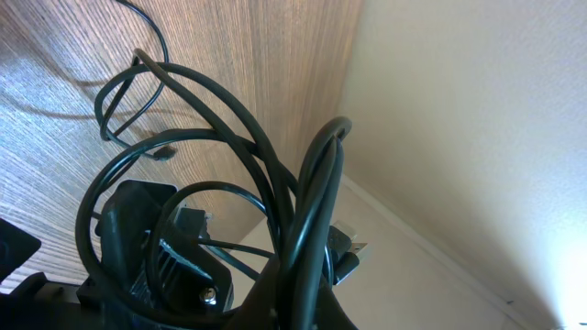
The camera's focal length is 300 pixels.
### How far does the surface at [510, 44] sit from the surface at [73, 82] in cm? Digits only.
48.4

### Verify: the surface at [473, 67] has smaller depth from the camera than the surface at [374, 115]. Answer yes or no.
yes

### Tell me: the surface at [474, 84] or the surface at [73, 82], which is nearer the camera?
surface at [73, 82]

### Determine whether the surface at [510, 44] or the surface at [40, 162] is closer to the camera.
surface at [40, 162]

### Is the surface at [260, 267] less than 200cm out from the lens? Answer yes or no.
yes

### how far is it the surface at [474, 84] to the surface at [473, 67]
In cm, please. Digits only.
2.9

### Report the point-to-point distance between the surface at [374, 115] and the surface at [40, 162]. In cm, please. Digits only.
58.0

